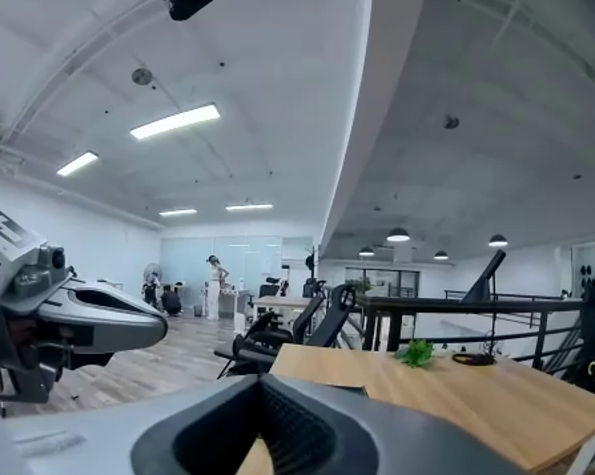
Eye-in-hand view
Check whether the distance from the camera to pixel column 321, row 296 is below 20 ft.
yep

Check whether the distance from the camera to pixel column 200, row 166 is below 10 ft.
nope

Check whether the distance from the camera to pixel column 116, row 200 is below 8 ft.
nope

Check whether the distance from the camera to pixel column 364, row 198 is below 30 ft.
yep

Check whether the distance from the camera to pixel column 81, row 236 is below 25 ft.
yep

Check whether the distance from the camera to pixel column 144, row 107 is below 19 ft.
yep

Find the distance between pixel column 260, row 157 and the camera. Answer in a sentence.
From the look of it, pixel column 260, row 157 is 13.8 ft from the camera.

